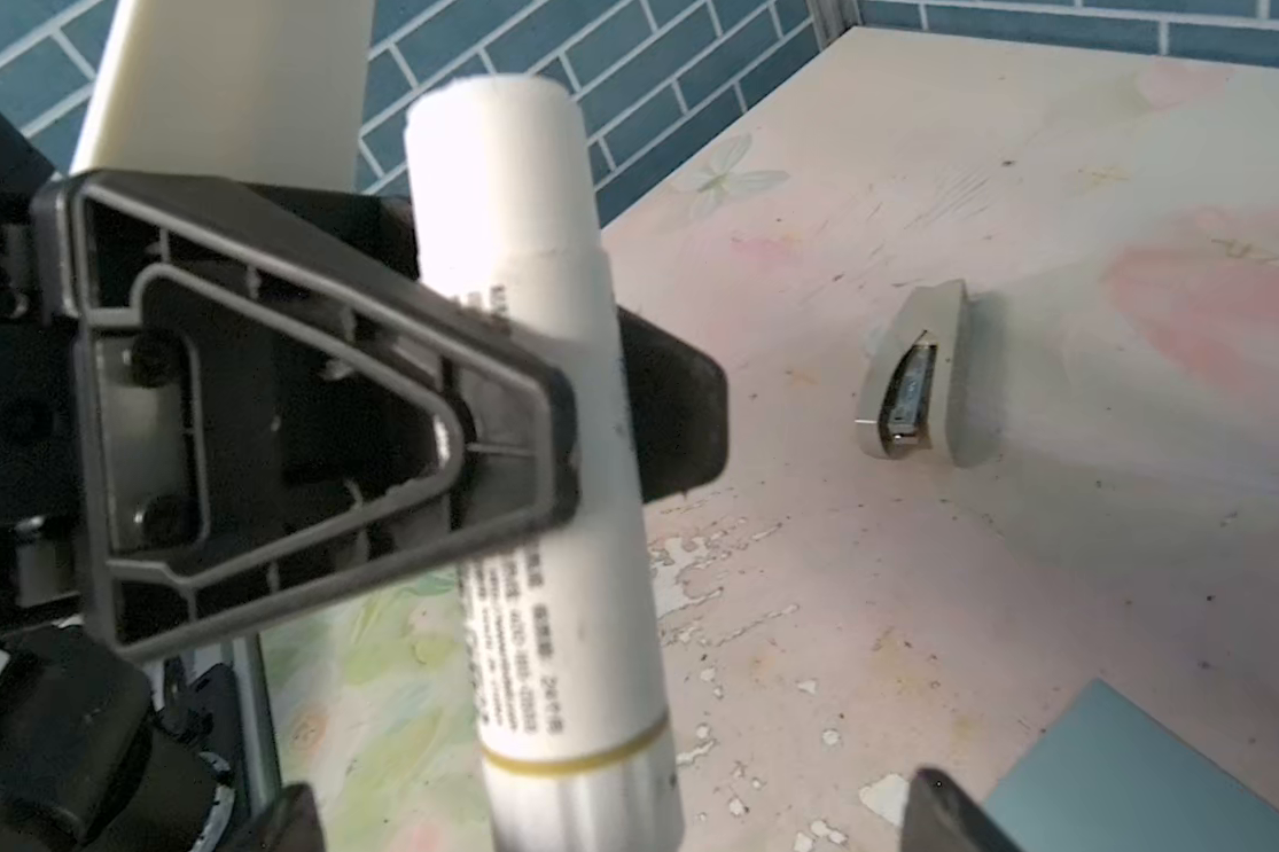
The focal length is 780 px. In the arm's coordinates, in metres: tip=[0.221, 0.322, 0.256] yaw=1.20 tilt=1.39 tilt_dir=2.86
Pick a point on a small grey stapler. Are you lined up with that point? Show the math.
Small grey stapler: at (918, 376)
Where the gripper would land if lowered straight down: (593, 815)
Gap right in the picture ≈ 0.089 m
Gap up in the picture ≈ 0.275 m
Picture right, in the arm's axes = (cos(yaw), sin(yaw)) = (cos(1.20), sin(1.20)) = (0.362, 0.932)
Picture up, in the arm's axes = (-sin(yaw), cos(yaw)) = (-0.932, 0.362)
Move = gap right × picture right + gap up × picture up = 0.089 × (0.362, 0.932) + 0.275 × (-0.932, 0.362) = (-0.224, 0.182) m
Target = tip + move = (0.221, 0.322) + (-0.224, 0.182) = (-0.003, 0.504) m
Distance to move = √((-0.224)² + 0.182²) = 0.289 m
Lined up (within 0.02 m)? 0.289 ≥ 0.02, so no
